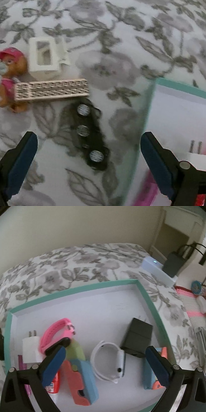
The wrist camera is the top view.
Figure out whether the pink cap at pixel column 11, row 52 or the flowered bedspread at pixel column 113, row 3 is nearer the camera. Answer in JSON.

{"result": "pink cap"}

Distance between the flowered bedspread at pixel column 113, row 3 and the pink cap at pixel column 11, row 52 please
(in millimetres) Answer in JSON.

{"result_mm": 186}

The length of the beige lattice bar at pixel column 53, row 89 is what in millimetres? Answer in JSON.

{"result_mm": 81}

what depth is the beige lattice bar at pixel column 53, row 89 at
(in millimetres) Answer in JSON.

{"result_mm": 160}

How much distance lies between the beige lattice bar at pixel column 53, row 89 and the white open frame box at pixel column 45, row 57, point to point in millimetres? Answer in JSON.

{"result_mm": 48}

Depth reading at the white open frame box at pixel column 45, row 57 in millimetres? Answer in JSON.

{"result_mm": 181}

